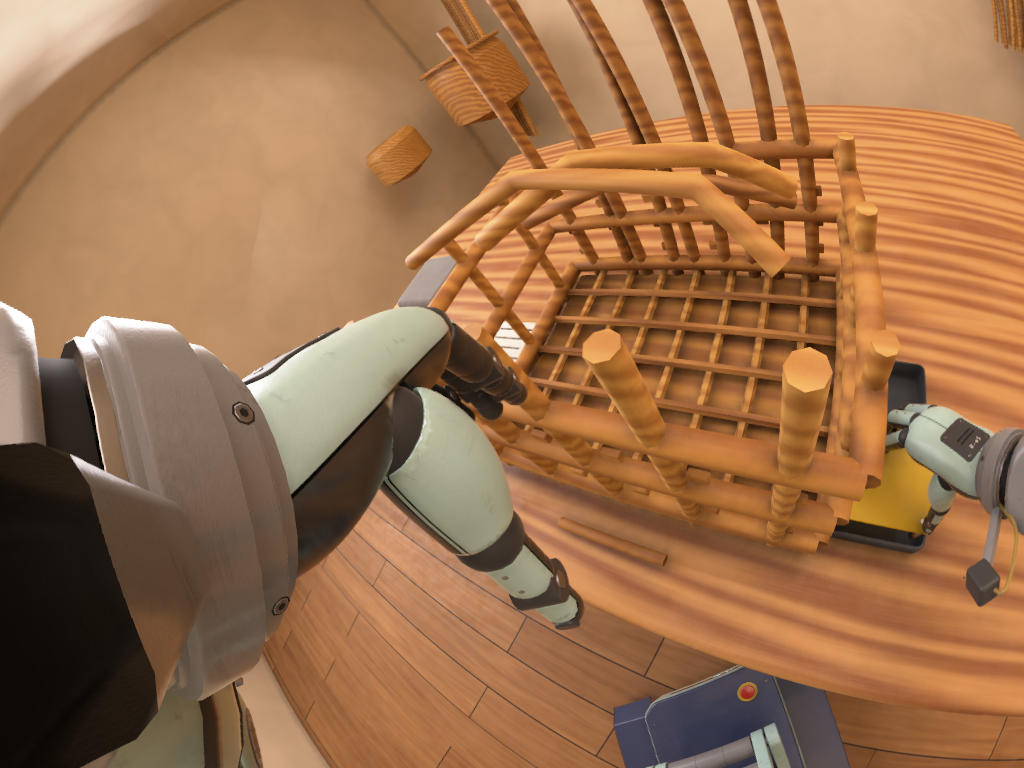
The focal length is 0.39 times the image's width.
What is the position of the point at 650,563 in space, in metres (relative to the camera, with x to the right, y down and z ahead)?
(0.172, 0.223, 0.442)

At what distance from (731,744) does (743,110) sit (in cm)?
155.3

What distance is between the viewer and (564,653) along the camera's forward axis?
1.037 metres

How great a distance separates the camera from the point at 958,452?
16.1 centimetres

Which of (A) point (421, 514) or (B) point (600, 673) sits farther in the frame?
(B) point (600, 673)

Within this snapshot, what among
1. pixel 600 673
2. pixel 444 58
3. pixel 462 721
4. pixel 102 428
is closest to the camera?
pixel 102 428

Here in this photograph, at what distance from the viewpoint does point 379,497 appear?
188.4 cm

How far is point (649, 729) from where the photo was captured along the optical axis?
2.120ft

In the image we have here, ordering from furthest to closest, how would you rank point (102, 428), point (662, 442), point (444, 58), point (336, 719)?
point (444, 58), point (336, 719), point (662, 442), point (102, 428)

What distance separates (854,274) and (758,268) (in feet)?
1.057

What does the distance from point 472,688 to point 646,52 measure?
3367 millimetres

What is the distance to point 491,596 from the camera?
128.2 cm

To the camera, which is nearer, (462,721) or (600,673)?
(600,673)

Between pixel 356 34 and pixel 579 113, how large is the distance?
73.50 inches

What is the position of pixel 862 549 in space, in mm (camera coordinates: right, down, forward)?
(396, 187, 299)

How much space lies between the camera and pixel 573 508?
544 millimetres

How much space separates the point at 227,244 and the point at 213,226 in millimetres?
150

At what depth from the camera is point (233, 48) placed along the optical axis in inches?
57.87

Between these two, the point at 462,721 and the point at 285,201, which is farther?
the point at 285,201

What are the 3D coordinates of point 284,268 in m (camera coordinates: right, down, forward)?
(-1.440, -0.731, 2.170)

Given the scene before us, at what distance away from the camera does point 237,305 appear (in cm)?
198.2

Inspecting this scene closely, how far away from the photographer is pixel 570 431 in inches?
12.06

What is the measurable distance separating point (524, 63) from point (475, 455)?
10.403ft
